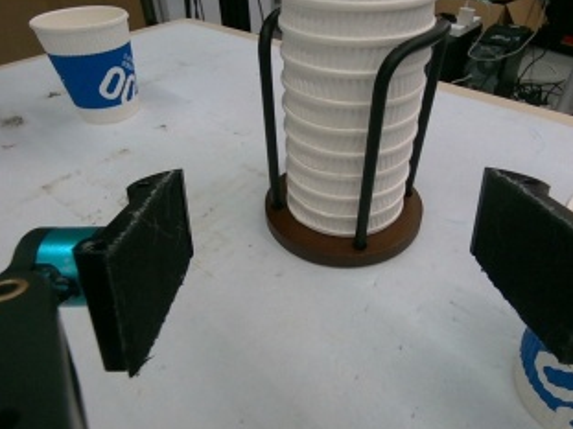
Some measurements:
**Compared with the surface at 286,394, is the holder located at 330,249 farther from the camera?
Options: Yes | No**
Yes

**i need the depth for the surface at 470,69
Options: 158.1 centimetres | 272.0 centimetres**
158.1 centimetres

**i need the depth for the surface at 0,150
Options: 36.5 centimetres | 65.8 centimetres**
36.5 centimetres

**What's the depth to the surface at 387,343?
Options: 40.8 centimetres | 19.9 centimetres**
19.9 centimetres

**Checking: how far is the surface at 479,317 from my camera right now?
Options: 81.8 centimetres | 10.5 centimetres | 20.8 centimetres | 41.2 centimetres**
20.8 centimetres

**Please give distance of the holder located at 330,249 from the surface at 2,302.
Options: 18.5 centimetres | 37.5 centimetres | 9.1 centimetres | 4.5 centimetres**
18.5 centimetres

**How far away from the viewer does the surface at 2,302 sit?
Options: 3.0 centimetres | 6.5 centimetres | 14.4 centimetres**
6.5 centimetres

